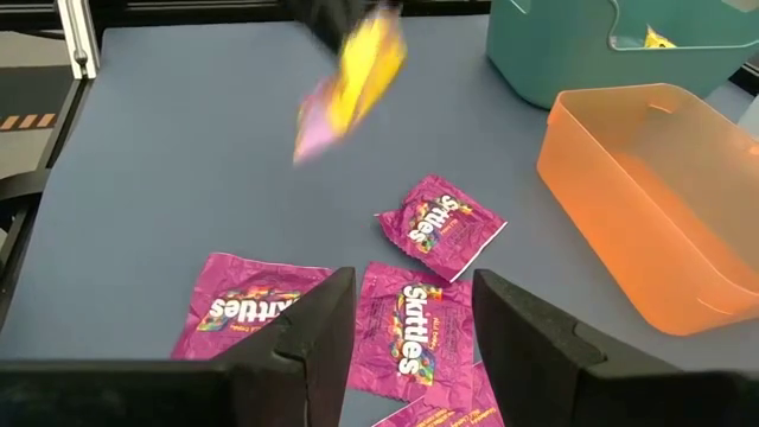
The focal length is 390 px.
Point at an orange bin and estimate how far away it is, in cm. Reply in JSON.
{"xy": [649, 161], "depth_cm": 34.3}
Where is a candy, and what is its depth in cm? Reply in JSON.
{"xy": [412, 343], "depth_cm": 22.1}
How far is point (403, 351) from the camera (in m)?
0.218
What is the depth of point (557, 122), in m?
0.292
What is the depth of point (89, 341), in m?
0.210
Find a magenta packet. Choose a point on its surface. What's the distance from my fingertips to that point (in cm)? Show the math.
Where the fingertips would meet: at (419, 280), depth: about 10.9 cm
Magenta packet: at (441, 229), depth: about 27.3 cm
Forward = object depth - fingertip depth = 27.3 - 10.9 = 16.4 cm
Right of the fingertips: about 3.2 cm
Down from the fingertips: about -0.8 cm
Total distance = sqrt(forward^2 + right^2 + down^2) = sqrt(16.4^2 + 3.2^2 + (-0.8)^2) = 16.7 cm
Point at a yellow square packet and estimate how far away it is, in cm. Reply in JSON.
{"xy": [344, 96], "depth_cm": 16.9}
